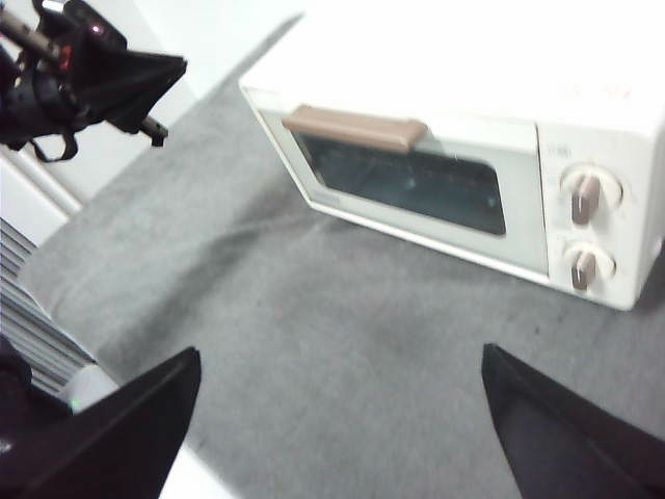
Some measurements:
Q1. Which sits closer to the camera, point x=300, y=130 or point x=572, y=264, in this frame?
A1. Point x=572, y=264.

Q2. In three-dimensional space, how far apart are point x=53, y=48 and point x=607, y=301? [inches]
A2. 19.7 inches.

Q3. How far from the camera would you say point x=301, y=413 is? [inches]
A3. 17.3 inches.

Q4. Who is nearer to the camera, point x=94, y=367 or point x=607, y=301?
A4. Point x=607, y=301.

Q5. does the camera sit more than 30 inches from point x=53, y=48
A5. No.

